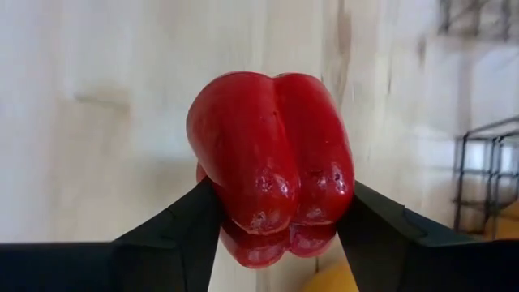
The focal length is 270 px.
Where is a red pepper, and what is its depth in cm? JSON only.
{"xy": [268, 137], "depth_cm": 8.8}
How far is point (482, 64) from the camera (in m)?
0.217
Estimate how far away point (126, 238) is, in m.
0.060
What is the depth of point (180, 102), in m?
0.178
